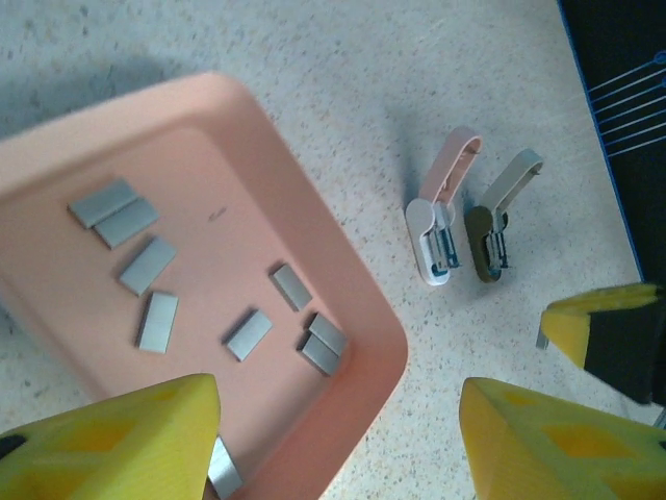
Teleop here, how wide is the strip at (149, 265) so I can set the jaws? 1.3 cm.
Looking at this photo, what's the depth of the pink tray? 21.8 cm.
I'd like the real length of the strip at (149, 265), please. 2.7 cm.
